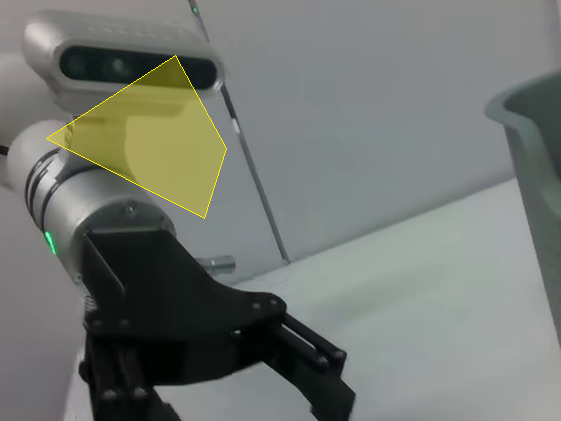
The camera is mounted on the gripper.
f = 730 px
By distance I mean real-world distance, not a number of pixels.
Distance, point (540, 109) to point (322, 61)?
approximately 36.0cm
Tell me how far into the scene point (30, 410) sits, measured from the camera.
approximately 79.4cm
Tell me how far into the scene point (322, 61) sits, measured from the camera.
approximately 73.7cm
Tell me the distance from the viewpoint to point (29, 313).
approximately 76.3cm
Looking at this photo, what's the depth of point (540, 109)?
approximately 40.4cm
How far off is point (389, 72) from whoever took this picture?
approximately 75.2cm
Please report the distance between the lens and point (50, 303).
approximately 76.3cm
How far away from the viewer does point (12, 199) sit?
approximately 72.7cm
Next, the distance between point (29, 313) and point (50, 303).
approximately 2.3cm
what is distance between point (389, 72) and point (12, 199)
approximately 39.0cm
